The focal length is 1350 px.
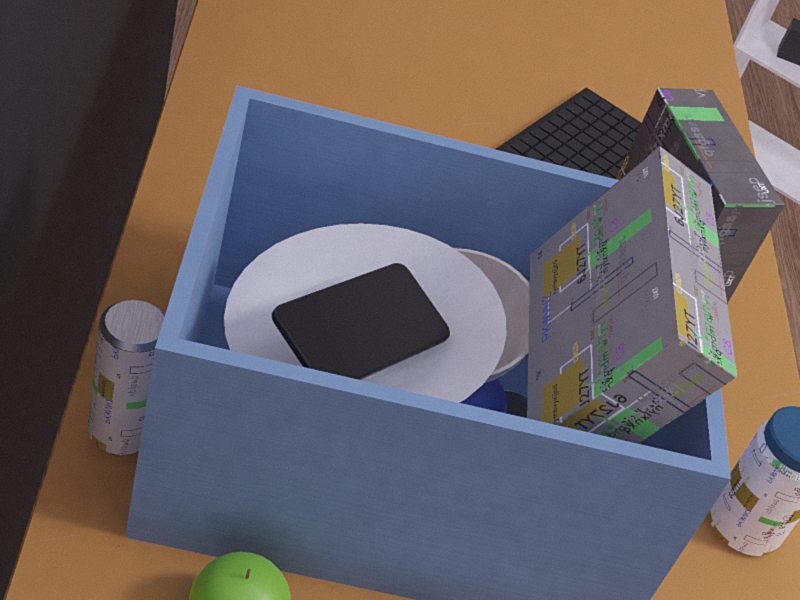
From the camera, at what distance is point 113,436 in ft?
3.51

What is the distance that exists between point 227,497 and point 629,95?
2.791 feet

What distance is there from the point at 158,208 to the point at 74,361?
2.185 ft

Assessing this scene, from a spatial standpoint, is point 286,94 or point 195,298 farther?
point 286,94

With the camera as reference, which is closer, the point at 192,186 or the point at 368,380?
the point at 368,380

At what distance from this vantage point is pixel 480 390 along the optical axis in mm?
1093

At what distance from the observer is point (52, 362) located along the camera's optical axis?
1669 mm

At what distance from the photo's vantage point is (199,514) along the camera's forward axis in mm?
1011

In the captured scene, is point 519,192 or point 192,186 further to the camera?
point 192,186

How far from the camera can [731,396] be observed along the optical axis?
130.6 centimetres

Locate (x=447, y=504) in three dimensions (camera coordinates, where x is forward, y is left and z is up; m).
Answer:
(0.975, -0.034, -0.147)

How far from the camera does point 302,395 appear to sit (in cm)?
90.8

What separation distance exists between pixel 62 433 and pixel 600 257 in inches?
17.84

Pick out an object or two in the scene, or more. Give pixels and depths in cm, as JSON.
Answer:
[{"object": "phone", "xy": [362, 323], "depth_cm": 100.2}, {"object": "can", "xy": [122, 375], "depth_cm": 101.9}]

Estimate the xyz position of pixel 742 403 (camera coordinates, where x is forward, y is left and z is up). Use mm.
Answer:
(1303, -330, -100)

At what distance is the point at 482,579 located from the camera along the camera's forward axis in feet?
3.39

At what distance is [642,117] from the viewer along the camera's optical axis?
5.265 feet

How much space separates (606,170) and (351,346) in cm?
60.0
